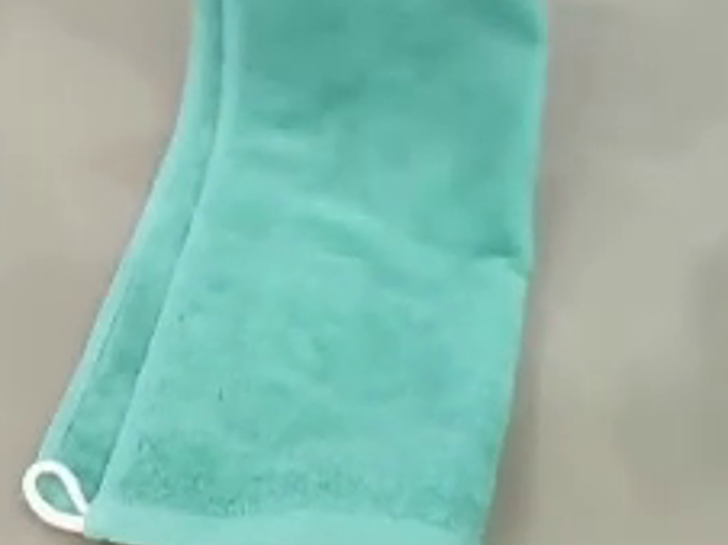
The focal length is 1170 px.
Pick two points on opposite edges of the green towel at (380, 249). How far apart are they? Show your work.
Real span ≈ 17.5 cm
Endpoints: (153, 195), (526, 284)
Span in the image = √((526 − 153)² + (284 − 195)²) = 383 px
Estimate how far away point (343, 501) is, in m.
0.451
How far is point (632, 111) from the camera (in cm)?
61.4
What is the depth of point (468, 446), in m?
0.456
